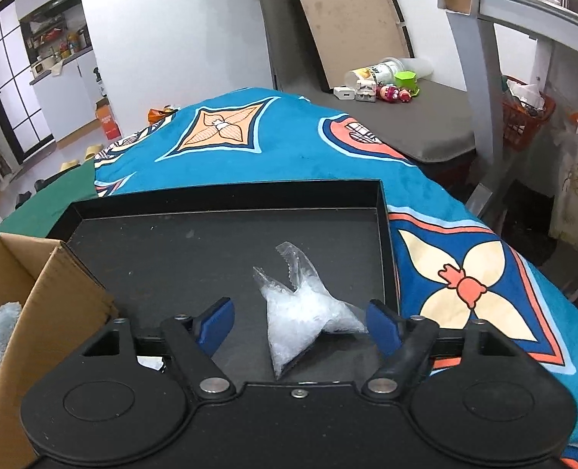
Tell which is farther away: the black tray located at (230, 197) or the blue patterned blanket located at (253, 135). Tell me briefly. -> The blue patterned blanket.
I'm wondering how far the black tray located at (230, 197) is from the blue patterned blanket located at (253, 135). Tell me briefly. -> Straight line: 17.6 cm.
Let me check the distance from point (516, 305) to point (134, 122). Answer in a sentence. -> I'd say 172.0 cm.
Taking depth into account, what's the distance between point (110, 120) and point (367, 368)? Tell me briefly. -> Roughly 222.0 cm in a straight line.
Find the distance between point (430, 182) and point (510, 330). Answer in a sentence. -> It comes to 18.1 cm.
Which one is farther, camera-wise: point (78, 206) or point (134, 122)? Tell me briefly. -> Point (134, 122), by depth.
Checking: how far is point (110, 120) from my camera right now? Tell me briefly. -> Looks like 166.7 cm.
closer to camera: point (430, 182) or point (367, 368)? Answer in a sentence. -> Point (367, 368) is closer.
